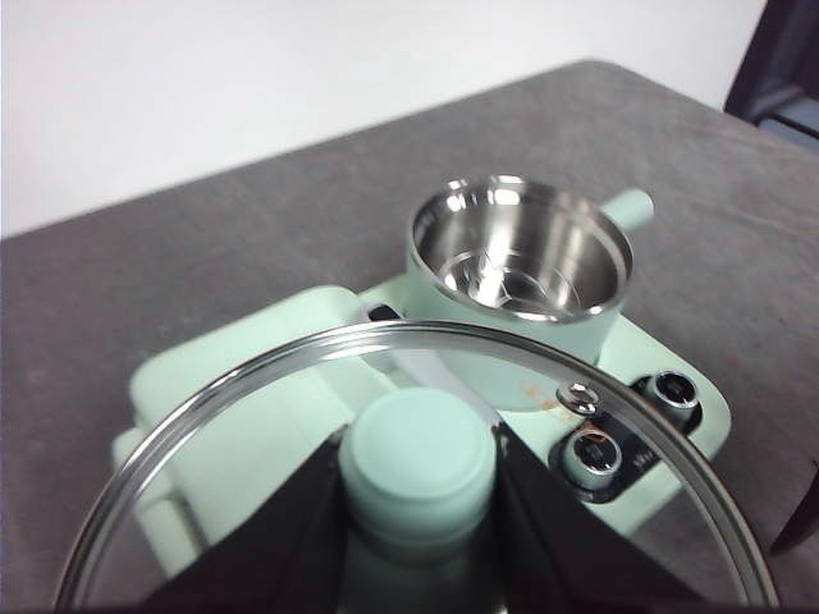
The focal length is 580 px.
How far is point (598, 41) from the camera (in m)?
1.02
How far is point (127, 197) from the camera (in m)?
0.65
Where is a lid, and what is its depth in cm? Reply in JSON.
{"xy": [234, 491], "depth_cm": 31.6}
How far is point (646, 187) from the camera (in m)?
0.74
